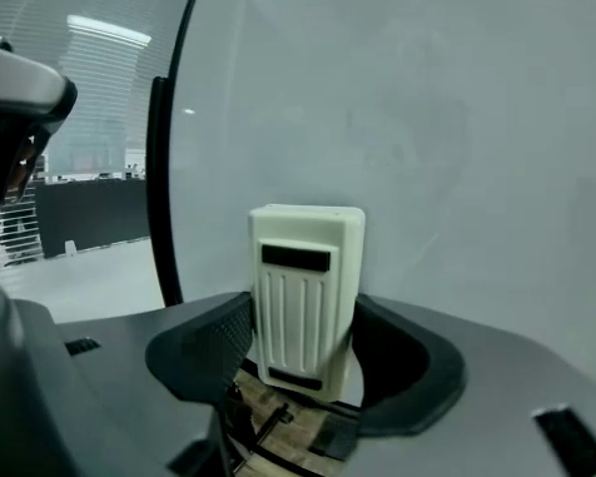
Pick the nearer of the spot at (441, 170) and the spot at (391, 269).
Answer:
I'd say the spot at (441, 170).
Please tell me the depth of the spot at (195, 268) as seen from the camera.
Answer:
Approximately 20 centimetres.
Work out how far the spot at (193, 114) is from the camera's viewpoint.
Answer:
Somewhere near 14 centimetres.
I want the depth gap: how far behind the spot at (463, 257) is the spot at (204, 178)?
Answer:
Looks like 7 centimetres.
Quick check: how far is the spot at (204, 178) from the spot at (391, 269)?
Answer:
They're about 16 centimetres apart.
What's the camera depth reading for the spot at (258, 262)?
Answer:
About 9 centimetres from the camera.
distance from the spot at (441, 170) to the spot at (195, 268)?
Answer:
Just about 23 centimetres.
